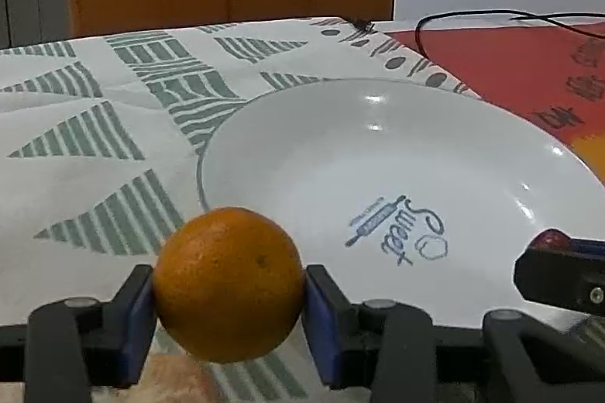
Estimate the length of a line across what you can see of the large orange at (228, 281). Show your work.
Physical size ≈ 3.8 cm
Endpoints: (215, 209), (242, 359)
Apparent size = sqrt((242 - 215)^2 + (359 - 209)^2) = 152 px
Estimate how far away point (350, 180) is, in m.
0.306
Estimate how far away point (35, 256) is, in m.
0.246
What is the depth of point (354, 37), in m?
0.500
